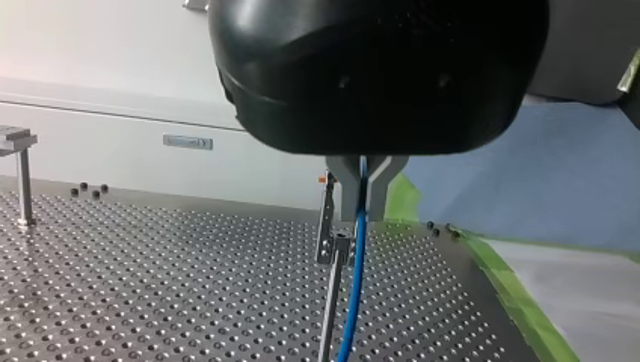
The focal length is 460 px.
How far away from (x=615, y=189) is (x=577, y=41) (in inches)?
17.02

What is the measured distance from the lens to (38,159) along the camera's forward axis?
3.730ft

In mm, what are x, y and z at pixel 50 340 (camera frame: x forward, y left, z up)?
(353, 211, -111)

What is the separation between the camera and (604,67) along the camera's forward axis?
1.106 m

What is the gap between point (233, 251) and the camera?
542 mm

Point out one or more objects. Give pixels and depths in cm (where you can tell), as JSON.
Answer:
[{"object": "perforated table", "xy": [151, 287], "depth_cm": 44.7}, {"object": "clip", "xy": [341, 246], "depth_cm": 30.5}, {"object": "blue cable", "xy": [352, 290]}]

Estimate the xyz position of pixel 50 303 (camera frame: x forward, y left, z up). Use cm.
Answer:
(39.7, 23.7, -9.4)

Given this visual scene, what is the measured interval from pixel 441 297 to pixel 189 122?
2.709 ft

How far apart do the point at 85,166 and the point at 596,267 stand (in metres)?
1.116

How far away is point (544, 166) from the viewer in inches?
39.07

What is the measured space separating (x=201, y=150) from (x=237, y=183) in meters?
0.122

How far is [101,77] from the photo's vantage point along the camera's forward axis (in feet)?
4.289

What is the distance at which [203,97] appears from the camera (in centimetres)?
132.9

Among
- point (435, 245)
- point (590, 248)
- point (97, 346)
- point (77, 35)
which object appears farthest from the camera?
point (77, 35)

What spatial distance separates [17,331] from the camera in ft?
1.169

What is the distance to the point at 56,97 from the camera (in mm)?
1133

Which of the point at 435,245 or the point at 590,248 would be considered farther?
the point at 590,248

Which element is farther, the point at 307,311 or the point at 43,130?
the point at 43,130
